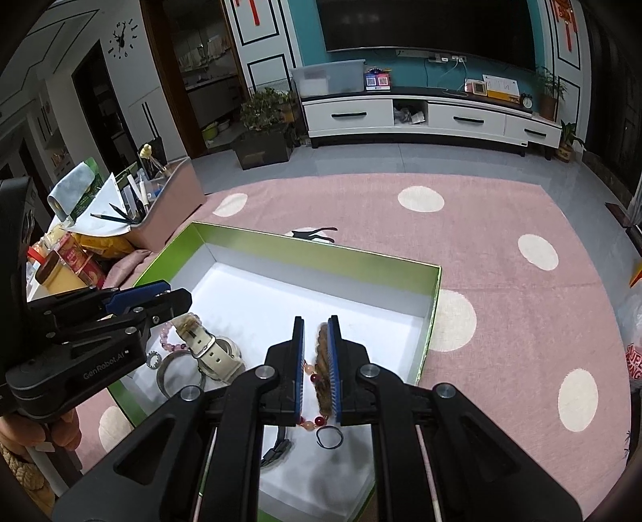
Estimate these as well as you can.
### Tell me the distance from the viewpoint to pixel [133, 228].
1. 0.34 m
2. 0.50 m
1

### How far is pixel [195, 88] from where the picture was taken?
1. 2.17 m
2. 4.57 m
1

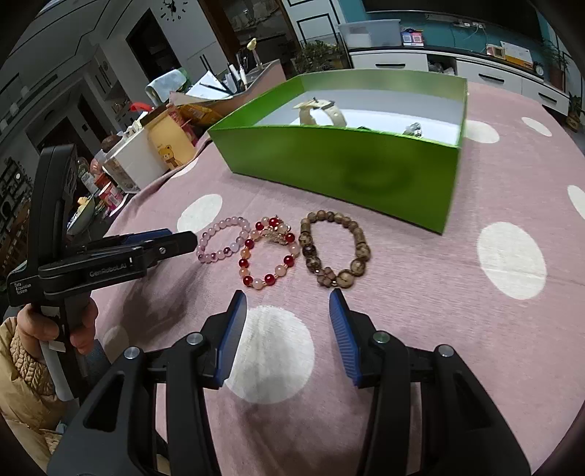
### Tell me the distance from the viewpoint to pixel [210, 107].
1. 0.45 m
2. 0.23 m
1

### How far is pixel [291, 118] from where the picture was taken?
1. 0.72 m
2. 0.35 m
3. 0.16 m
2

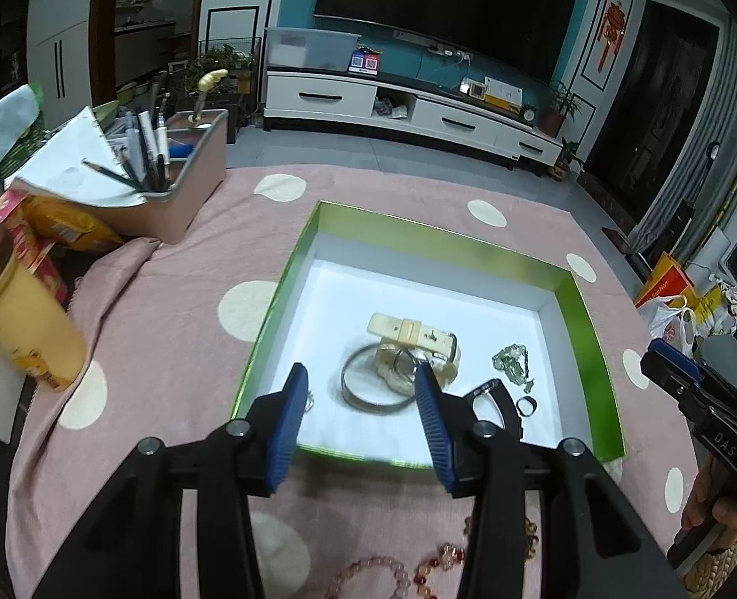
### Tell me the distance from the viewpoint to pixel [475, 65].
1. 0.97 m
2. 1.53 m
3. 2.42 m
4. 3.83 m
2

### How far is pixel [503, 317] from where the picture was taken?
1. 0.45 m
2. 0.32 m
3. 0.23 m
2

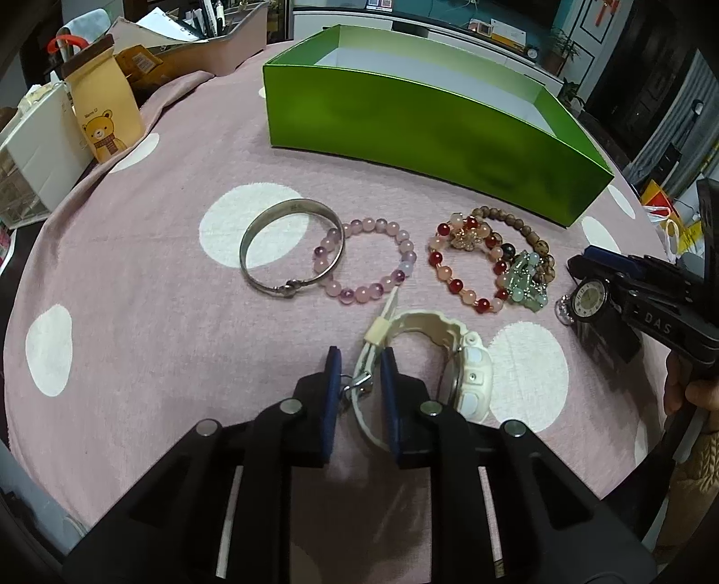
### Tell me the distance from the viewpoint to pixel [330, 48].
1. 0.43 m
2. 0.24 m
2

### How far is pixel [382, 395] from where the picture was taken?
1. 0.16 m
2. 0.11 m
2

